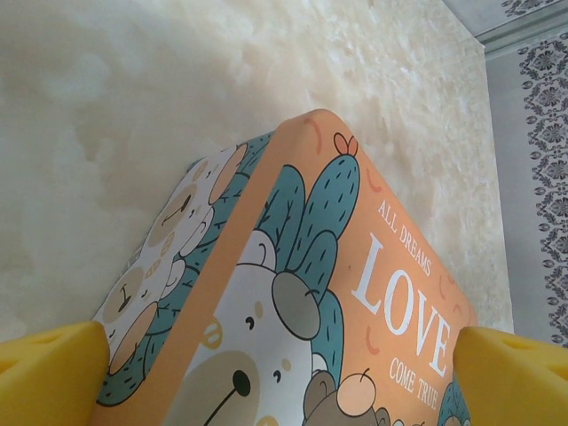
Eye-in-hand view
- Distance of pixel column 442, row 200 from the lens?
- Depth: 37.3 cm.
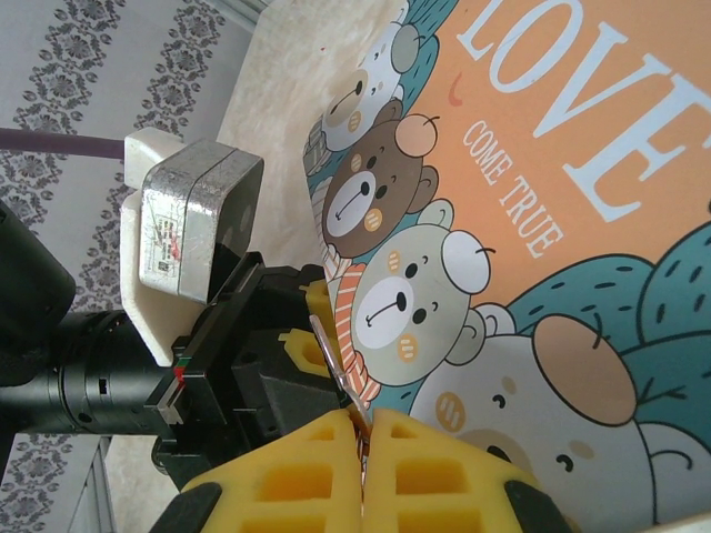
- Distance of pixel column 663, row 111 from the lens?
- Depth: 7.6 cm.
